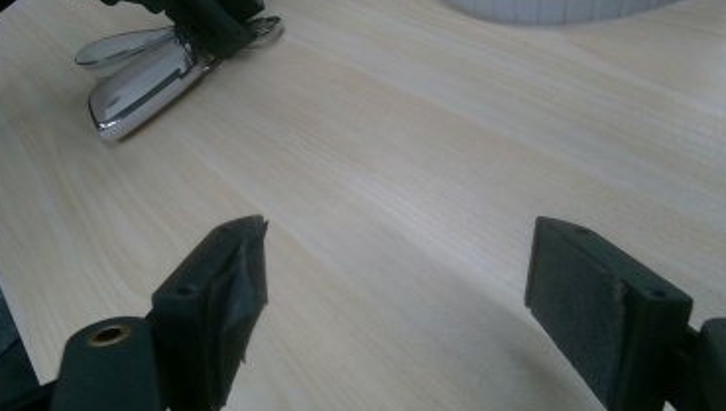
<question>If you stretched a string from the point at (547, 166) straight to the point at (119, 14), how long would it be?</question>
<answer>The segment joining the point at (547, 166) and the point at (119, 14) has a length of 330 mm.</answer>
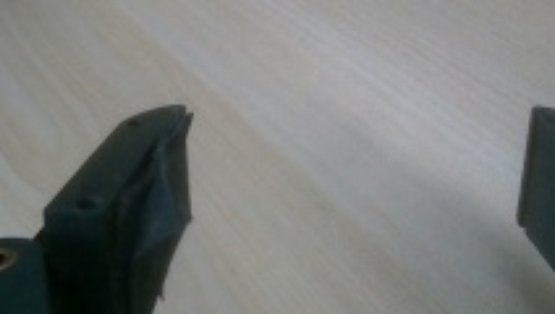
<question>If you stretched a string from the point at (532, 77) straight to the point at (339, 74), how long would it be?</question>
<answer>The segment joining the point at (532, 77) and the point at (339, 74) has a length of 52 mm.</answer>
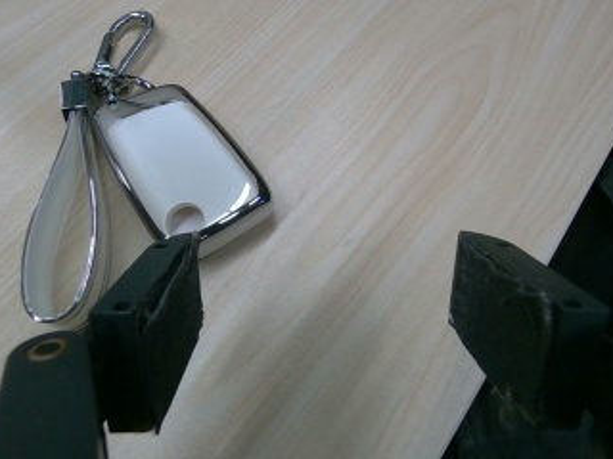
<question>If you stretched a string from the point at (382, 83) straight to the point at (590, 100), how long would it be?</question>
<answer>The segment joining the point at (382, 83) and the point at (590, 100) has a length of 84 mm.</answer>
